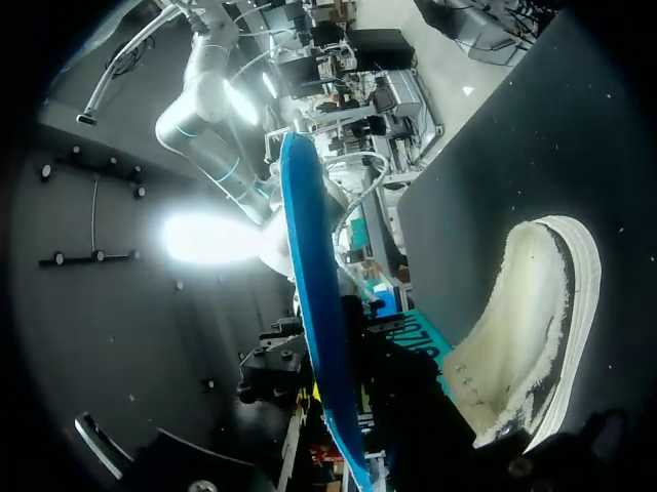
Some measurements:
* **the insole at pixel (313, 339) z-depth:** 6.8 centimeters
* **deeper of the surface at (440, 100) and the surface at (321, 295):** the surface at (440, 100)
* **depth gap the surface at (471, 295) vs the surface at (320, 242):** 19.9 centimeters
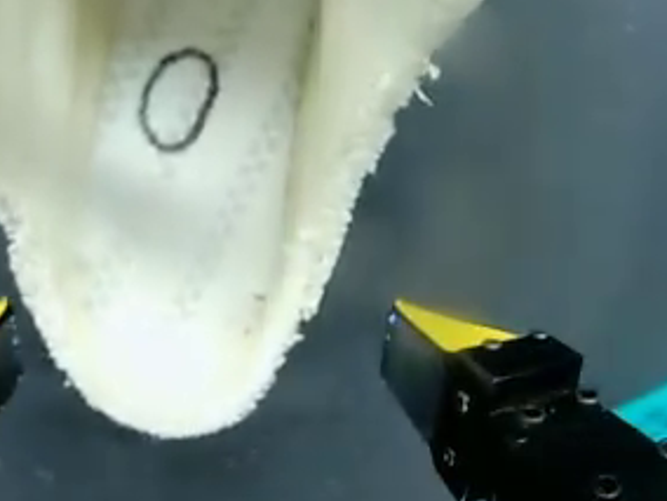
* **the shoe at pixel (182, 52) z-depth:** 13.6 centimeters
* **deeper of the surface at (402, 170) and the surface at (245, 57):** the surface at (402, 170)
